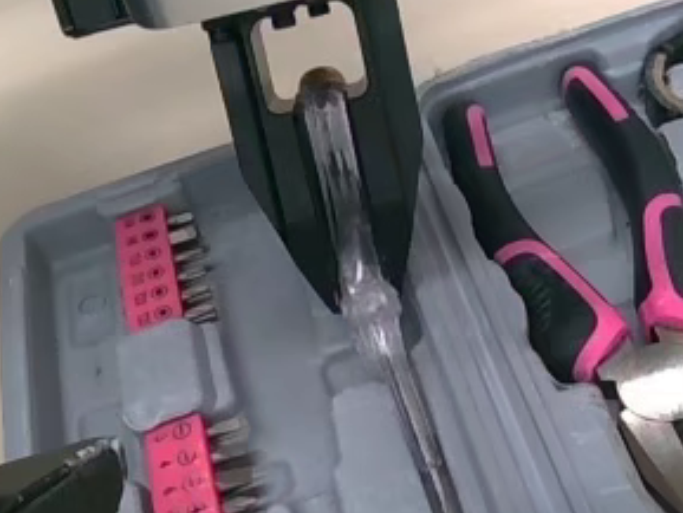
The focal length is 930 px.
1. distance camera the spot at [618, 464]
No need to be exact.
About 203 millimeters.
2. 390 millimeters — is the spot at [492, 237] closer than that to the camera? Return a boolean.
True
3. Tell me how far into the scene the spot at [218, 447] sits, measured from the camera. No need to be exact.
About 233 millimeters.
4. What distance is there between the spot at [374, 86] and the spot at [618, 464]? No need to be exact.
About 100 millimeters.
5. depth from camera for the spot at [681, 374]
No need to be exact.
About 212 millimeters.
